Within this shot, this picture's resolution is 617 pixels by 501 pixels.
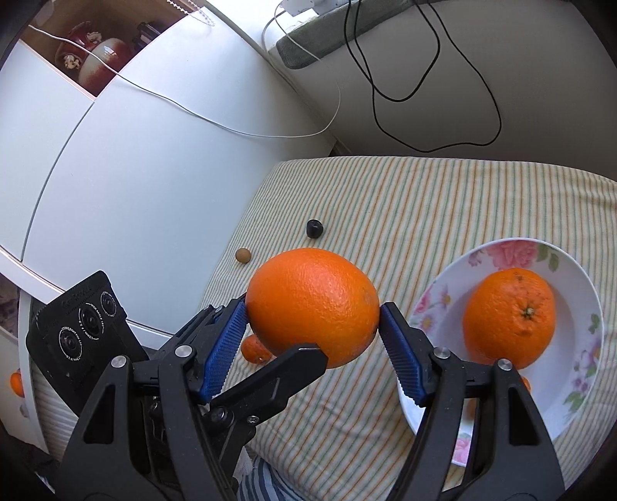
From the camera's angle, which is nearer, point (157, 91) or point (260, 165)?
point (157, 91)

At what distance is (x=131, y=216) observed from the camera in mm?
324

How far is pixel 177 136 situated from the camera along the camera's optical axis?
0.350 metres

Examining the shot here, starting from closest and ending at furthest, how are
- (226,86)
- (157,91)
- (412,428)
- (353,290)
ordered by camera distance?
(353,290) → (412,428) → (157,91) → (226,86)

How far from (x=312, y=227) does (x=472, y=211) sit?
19.5 cm

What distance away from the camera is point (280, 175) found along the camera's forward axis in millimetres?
447

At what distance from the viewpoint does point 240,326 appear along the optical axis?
4.01 inches

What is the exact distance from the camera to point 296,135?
52.2 centimetres

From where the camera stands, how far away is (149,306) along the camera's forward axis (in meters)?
0.367

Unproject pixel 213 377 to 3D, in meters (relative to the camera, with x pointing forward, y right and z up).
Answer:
(0.068, -0.033, -0.046)

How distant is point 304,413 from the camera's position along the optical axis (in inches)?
8.05

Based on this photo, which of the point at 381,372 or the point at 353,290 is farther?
the point at 381,372

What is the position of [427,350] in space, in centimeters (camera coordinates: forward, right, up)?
(7.2, 4.3, -3.9)

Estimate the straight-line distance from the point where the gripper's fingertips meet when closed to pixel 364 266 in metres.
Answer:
0.136

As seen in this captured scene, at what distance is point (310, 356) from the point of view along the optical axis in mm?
78

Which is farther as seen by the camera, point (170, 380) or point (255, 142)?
point (255, 142)

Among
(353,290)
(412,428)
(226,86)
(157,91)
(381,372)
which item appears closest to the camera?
(353,290)

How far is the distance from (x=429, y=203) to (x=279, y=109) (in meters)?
0.409

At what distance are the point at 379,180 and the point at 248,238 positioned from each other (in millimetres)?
250

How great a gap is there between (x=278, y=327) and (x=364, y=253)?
181 mm

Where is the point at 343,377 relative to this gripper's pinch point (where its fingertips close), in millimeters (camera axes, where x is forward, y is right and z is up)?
(74, 31, -93)

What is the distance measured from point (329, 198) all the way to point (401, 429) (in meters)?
0.295

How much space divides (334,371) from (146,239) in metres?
0.368

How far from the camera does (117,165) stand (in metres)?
0.286

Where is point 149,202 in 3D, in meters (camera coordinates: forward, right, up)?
(0.343, -0.278, 0.072)

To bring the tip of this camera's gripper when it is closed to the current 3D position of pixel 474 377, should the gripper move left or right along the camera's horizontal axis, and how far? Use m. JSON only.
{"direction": "right", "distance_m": 0.057}

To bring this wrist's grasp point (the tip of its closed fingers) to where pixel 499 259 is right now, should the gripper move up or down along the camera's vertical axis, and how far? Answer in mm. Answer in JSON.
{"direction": "up", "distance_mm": 24}
